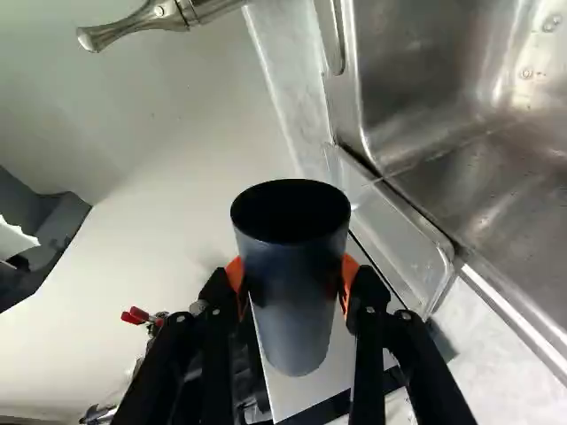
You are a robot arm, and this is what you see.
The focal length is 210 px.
Can you tell how far the steel sink at (478, 116) is from the camera?
=> 31.6 centimetres.
How far off is the spot at (130, 207) from the steel sink at (478, 116)?
=> 66.9 centimetres.
whether the spot at (397, 206) is farther from the viewer than the spot at (130, 207)
Answer yes or no.
=> No.
I'd like the distance from the camera to the spot at (50, 286).
=> 52.9 centimetres.
